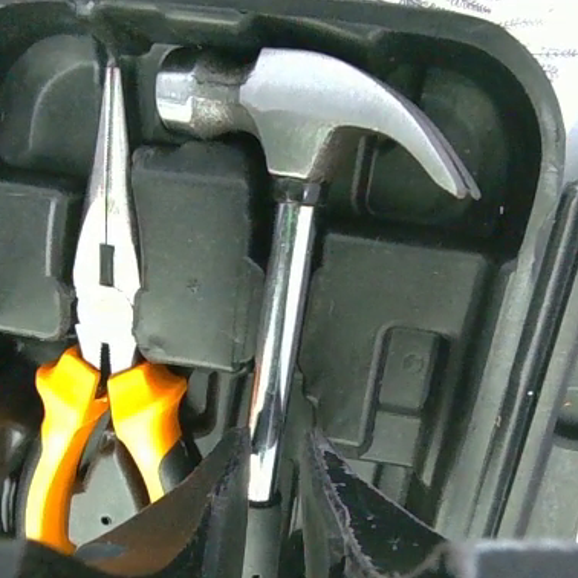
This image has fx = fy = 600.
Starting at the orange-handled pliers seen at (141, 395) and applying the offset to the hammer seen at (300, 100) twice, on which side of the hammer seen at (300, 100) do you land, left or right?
right
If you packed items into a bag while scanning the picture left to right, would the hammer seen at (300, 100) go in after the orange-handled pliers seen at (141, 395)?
yes
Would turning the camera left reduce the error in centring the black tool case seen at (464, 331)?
no
